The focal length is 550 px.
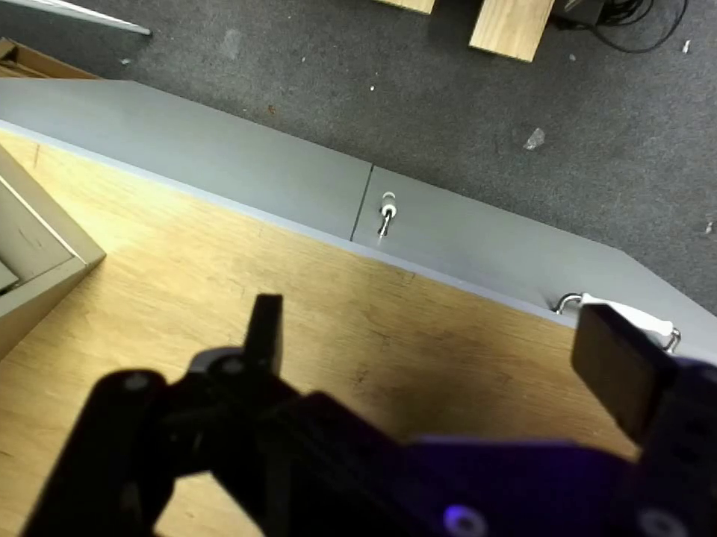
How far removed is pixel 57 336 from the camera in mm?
498

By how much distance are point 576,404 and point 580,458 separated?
45.8 centimetres

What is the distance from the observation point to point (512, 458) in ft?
0.32

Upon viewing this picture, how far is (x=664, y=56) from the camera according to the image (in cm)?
128.2

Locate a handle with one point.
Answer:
(628, 313)

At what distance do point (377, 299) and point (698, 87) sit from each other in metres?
1.18

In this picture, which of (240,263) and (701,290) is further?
(701,290)

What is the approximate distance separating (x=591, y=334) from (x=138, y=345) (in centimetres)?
44.3

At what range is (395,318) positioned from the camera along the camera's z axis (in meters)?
0.50

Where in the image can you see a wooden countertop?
(356, 321)

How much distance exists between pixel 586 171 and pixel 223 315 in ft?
3.67

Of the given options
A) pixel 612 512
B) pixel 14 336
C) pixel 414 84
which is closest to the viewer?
pixel 612 512

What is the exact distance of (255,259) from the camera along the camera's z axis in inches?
19.04

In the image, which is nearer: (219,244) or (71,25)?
(219,244)

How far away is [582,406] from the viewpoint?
51.7 cm

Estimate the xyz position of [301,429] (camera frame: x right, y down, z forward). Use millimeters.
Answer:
(-10, 27, 92)

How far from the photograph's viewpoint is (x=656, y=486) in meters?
0.08

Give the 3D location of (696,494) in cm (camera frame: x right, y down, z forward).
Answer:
(4.6, 3.1, 7.9)

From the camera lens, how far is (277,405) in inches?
3.95
